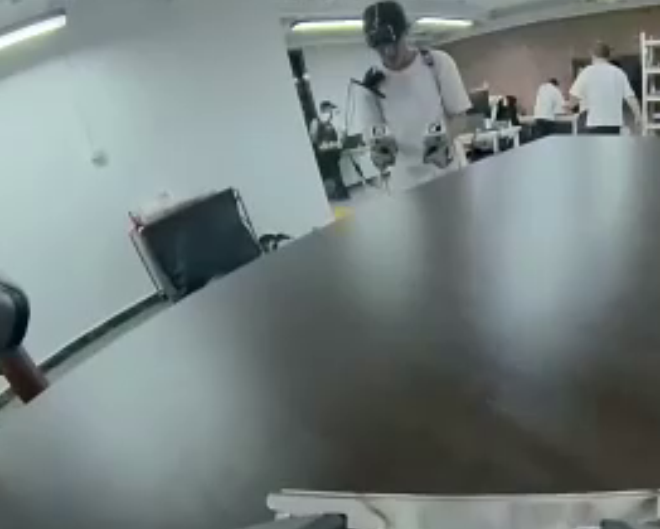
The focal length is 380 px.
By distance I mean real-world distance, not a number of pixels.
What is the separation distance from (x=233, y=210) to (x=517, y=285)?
3.125 meters

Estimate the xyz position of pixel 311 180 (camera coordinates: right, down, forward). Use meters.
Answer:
(-0.205, -0.851, 4.064)

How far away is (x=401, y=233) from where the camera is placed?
433mm

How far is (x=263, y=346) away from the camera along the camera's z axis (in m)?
0.293

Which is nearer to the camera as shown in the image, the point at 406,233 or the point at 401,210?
the point at 406,233

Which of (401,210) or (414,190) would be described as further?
(414,190)

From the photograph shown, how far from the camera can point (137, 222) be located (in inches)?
120.94

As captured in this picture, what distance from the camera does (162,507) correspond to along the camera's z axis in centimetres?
17.8

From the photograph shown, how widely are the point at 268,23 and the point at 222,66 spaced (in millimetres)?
605

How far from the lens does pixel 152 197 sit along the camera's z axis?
3.310m

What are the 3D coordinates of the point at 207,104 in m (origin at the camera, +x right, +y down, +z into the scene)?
(-1.089, -1.368, 3.430)

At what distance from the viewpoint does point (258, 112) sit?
367.2 cm

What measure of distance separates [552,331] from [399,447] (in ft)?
0.365

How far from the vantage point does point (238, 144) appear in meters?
3.627

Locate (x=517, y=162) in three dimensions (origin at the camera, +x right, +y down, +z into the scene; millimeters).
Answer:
(331, -203, 651)

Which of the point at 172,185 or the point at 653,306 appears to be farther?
the point at 172,185

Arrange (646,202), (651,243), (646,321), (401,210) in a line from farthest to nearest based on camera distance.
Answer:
(401,210) → (646,202) → (651,243) → (646,321)

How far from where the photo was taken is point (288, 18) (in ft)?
13.503

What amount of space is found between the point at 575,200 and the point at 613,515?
0.403 metres

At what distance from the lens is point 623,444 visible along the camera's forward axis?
4.13 inches

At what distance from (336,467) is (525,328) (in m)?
0.131

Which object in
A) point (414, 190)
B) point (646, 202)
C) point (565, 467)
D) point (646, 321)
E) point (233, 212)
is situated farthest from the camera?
point (233, 212)

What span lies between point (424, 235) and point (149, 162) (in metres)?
3.363
